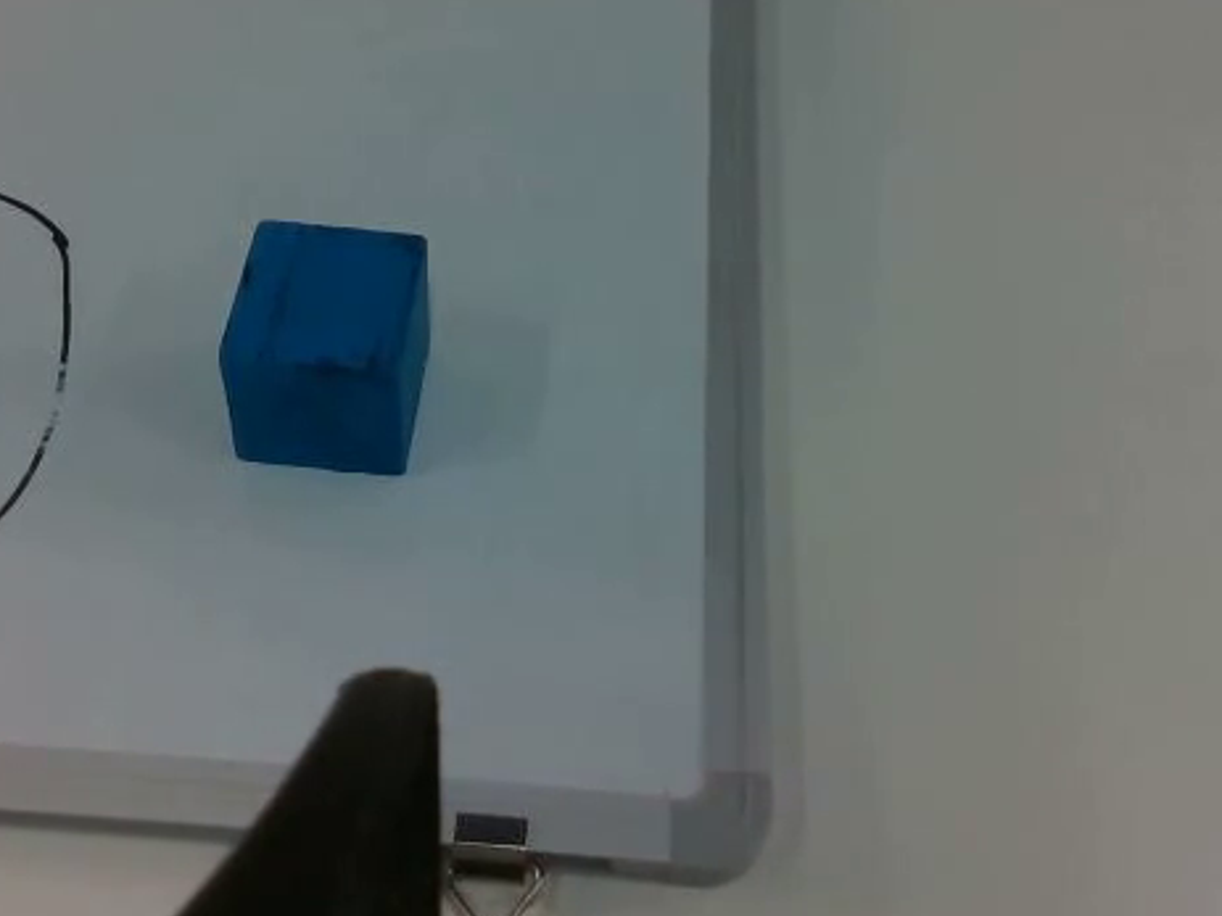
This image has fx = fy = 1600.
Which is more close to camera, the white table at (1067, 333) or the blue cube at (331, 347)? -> The closer one is the blue cube.
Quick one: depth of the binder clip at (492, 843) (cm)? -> Estimated at 38.4 centimeters.
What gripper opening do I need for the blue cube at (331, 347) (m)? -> It's about 0.058 meters across.
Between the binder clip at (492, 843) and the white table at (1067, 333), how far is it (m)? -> Just about 0.245 meters.
